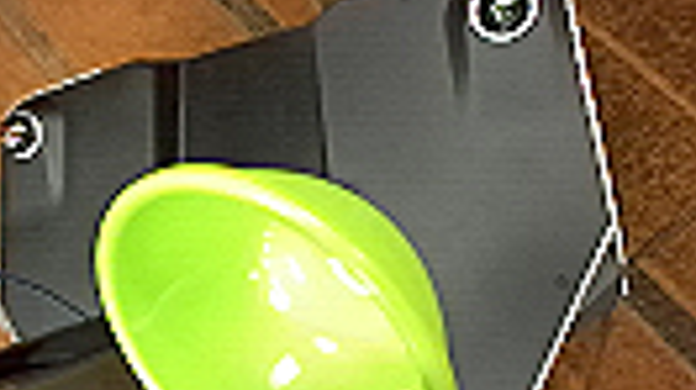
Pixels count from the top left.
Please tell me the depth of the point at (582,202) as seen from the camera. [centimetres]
About 36.7 cm.

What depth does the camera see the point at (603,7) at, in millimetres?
About 632 mm.

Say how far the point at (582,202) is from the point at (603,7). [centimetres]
About 40.0 cm.

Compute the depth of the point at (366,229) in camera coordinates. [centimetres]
About 12.3 cm.

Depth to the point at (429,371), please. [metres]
About 0.105 m.

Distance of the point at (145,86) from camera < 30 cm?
No.

